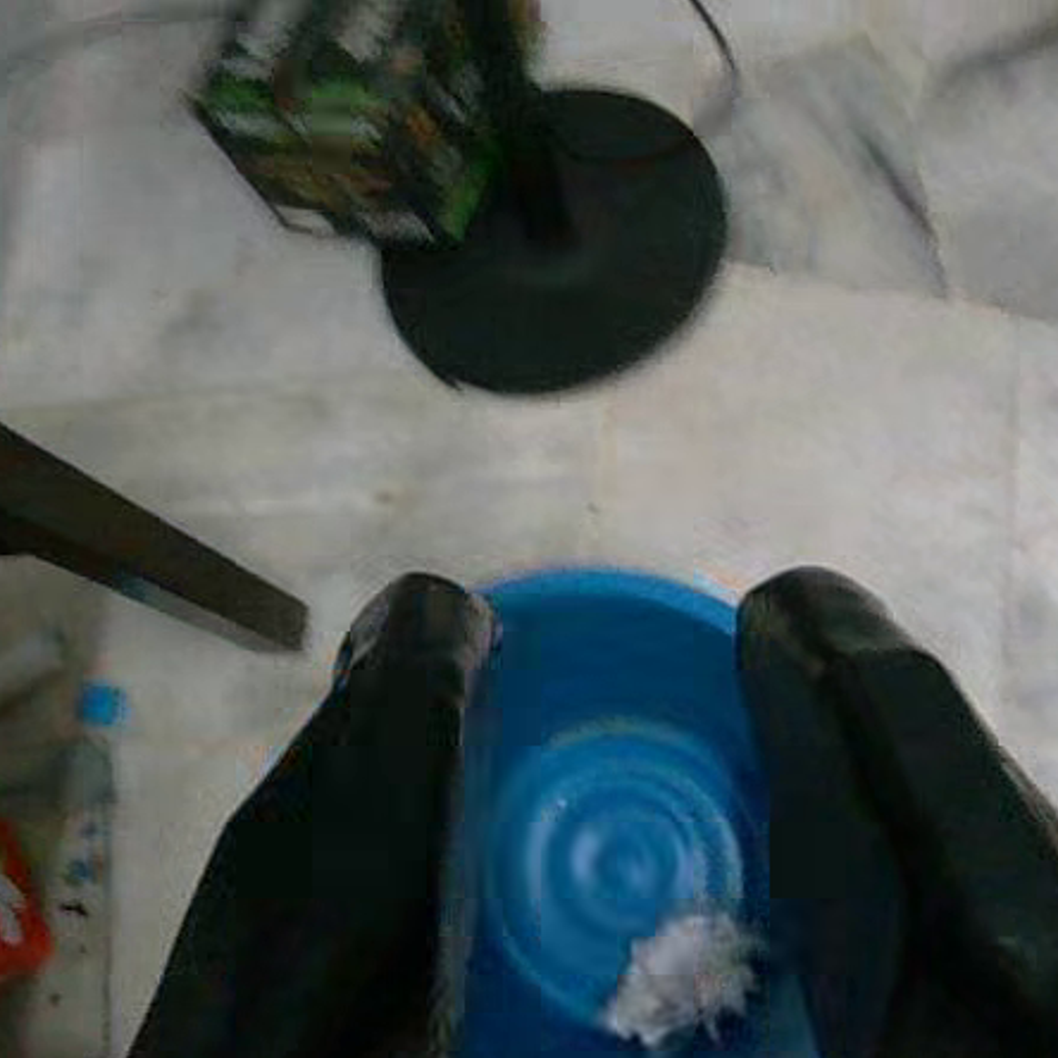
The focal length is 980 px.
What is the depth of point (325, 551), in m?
0.738
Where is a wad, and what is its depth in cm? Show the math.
Location: (682, 973)
Edges: (653, 1051), (723, 910)
Size in pixels = √((723 - 653)² + (1051 - 910)²) = 157 px
True size ≈ 8.8 cm
Depth = focal length · true size / size in pixels = 980 · 8.8 / 157 = 54.9 cm
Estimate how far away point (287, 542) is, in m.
0.746
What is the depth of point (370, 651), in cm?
8.0
